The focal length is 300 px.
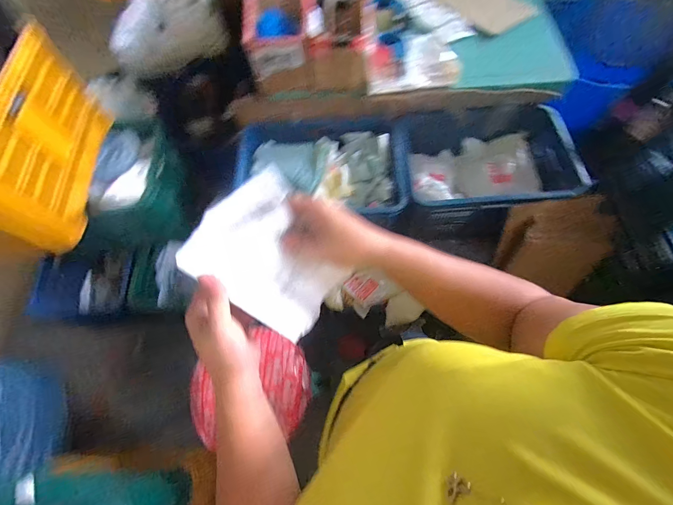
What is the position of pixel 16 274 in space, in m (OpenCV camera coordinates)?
(-1.151, 0.079, 1.075)

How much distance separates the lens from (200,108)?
160.6 cm

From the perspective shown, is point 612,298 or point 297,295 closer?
point 297,295

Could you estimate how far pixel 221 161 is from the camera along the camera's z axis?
1370mm

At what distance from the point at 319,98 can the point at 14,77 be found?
0.765 meters

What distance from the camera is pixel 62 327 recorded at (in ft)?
4.017

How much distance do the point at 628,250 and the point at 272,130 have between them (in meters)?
1.063

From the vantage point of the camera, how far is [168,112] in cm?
158.9

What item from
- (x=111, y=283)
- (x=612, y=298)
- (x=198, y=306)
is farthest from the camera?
(x=111, y=283)

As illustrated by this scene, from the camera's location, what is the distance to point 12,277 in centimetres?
106.3

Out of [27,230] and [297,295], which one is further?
[27,230]

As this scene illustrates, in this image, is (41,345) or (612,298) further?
(41,345)

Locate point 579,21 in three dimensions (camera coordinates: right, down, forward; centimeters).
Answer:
(84.7, -80.4, 104.2)

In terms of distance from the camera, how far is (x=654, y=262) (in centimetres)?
72.5

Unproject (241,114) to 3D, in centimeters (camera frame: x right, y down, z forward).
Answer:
(-30.1, -43.7, 94.4)

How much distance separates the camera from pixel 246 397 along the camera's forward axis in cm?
28.6

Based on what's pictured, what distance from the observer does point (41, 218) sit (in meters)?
0.740

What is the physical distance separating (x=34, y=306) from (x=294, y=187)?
1083 millimetres

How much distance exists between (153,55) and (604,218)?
2.175 meters

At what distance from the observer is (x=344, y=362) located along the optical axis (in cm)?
109.1

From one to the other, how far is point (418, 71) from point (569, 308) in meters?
0.817

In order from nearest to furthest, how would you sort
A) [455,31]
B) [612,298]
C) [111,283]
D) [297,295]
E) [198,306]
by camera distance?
[198,306] < [297,295] < [612,298] < [455,31] < [111,283]

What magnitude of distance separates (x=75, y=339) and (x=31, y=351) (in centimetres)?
22.2
